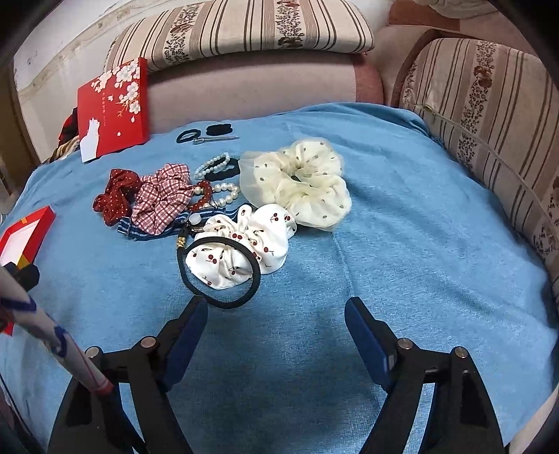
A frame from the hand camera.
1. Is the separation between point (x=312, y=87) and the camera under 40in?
Yep
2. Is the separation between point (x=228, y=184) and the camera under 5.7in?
Nope
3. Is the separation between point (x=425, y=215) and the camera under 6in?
Nope
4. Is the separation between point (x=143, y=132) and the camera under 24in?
Yep
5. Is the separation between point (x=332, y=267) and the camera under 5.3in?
Nope
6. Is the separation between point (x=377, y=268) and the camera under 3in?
Nope
